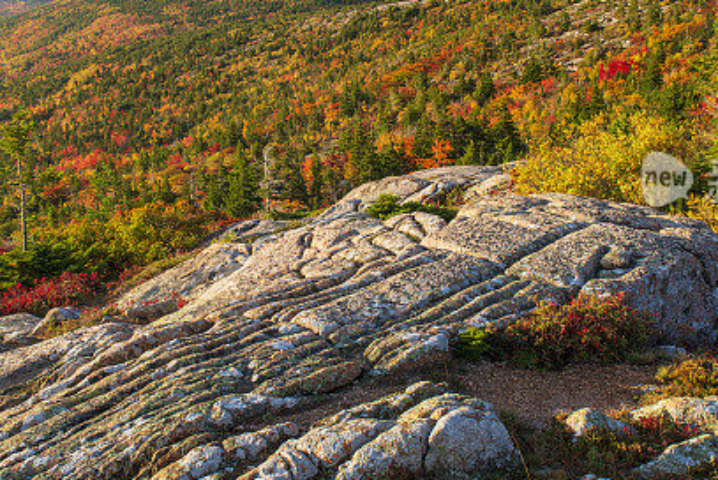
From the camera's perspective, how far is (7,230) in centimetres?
6150

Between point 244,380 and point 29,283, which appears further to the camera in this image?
point 29,283

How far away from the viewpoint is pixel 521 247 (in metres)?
17.9

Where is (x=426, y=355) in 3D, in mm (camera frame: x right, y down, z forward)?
(1460, 2529, 13775)

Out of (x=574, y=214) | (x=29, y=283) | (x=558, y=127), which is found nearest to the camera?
(x=574, y=214)

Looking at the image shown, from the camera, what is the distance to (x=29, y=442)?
441 inches

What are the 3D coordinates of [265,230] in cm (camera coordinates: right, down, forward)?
(-549, -66, 3418)

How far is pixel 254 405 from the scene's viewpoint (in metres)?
11.6

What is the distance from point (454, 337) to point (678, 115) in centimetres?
5210

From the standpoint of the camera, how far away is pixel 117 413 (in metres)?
11.7

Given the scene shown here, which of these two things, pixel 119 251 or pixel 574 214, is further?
pixel 119 251

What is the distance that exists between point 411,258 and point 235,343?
20.3ft

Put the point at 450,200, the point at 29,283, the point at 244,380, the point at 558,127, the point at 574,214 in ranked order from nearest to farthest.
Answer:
the point at 244,380, the point at 574,214, the point at 29,283, the point at 450,200, the point at 558,127

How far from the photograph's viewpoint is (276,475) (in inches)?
383

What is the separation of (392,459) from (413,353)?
12.5 feet

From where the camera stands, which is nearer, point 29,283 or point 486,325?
point 486,325

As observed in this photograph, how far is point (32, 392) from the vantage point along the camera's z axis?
1454 cm

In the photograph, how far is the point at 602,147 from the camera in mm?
29698

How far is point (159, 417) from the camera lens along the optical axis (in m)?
11.3

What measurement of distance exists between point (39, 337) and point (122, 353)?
28.0ft

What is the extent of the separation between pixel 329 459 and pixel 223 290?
11.5 meters

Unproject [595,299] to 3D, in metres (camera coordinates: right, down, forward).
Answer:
(5.90, 1.41, 15.53)

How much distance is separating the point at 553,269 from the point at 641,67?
71580 millimetres
